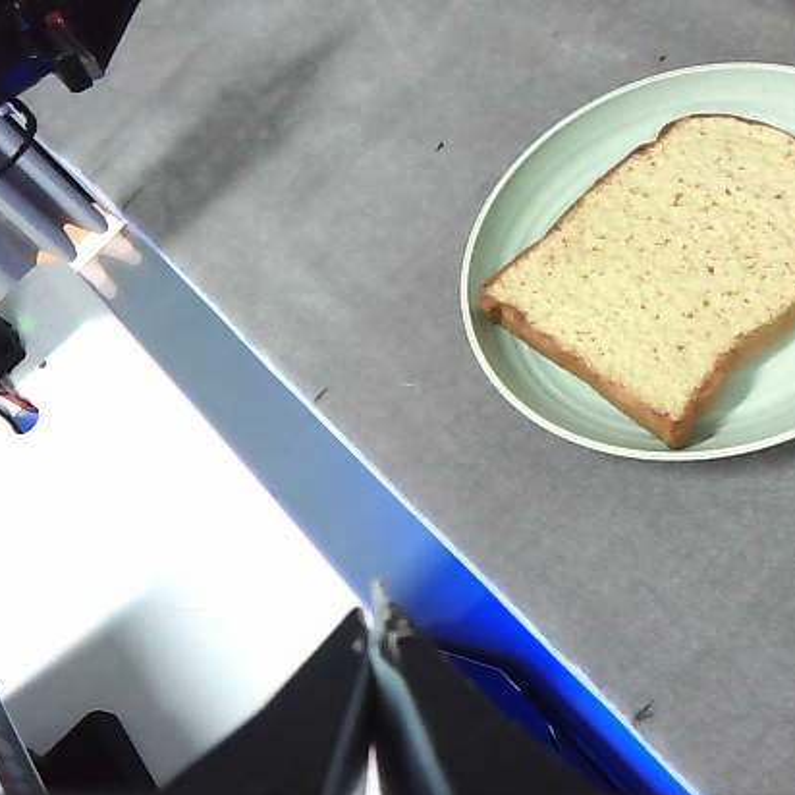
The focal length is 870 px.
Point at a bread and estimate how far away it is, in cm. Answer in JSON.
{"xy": [693, 255], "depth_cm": 37.2}
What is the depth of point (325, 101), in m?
0.534
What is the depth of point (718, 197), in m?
0.380
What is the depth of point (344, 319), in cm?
46.3
